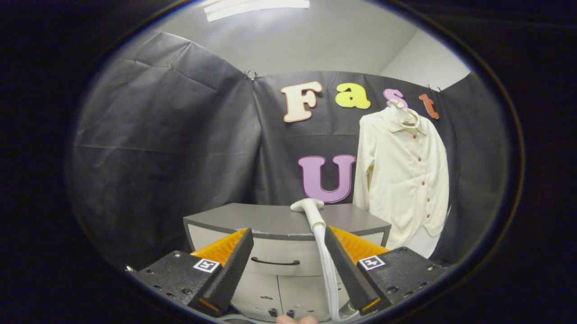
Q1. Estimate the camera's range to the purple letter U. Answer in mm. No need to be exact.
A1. 794 mm

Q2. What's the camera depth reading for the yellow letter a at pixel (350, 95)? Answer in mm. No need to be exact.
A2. 797 mm

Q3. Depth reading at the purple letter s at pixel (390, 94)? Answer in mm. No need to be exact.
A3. 764 mm

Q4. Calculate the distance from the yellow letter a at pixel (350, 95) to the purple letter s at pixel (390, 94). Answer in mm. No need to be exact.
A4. 341 mm

